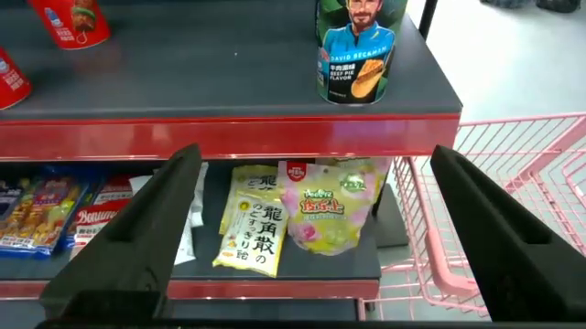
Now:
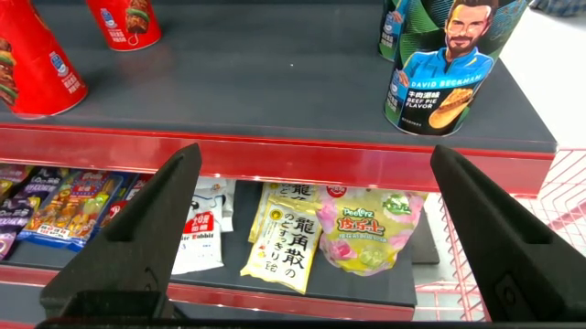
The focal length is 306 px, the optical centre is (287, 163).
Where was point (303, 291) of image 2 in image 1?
[274, 275]
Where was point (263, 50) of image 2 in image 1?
[209, 42]
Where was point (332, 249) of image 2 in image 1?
[299, 232]
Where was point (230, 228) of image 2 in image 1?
[200, 223]
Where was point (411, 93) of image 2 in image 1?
[332, 67]
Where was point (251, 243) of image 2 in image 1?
[221, 235]
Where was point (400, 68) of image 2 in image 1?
[321, 45]
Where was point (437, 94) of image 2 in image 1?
[353, 66]
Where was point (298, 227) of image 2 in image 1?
[266, 215]
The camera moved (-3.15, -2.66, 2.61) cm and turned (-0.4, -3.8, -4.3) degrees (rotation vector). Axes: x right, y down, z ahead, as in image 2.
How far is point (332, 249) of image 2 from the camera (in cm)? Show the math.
Same point in image 1: (299, 232)
Lens distortion: small
With the camera's turn undone = (299, 232) rotated by (0.4, 3.8, 4.3) degrees = (314, 232)
Parallax in x = 314 − 332 = -18 px
Pixels from centre = 314 − 287 = 27 px
Depth = (focal length × move right − pixels from centre × move ahead) / parallax = (306 × (-3.15) − 27 × 2.61) / (-18) = (-963.9 − 70.47) / (-18) = -1034.37 / (-18) = 57.5 cm
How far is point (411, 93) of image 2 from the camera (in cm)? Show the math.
Same point in image 1: (332, 67)
Lens distortion: small
With the camera's turn undone = (332, 67) rotated by (0.4, 3.8, 4.3) degrees = (360, 68)
Parallax in x = 360 − 411 = -51 px
Pixels from centre = 360 − 287 = 73 px
Depth = (focal length × move right − pixels from centre × move ahead) / parallax = (306 × (-3.15) − 73 × 2.61) / (-51) = (-963.9 − 190.53) / (-51) = -1154.43 / (-51) = 22.6 cm
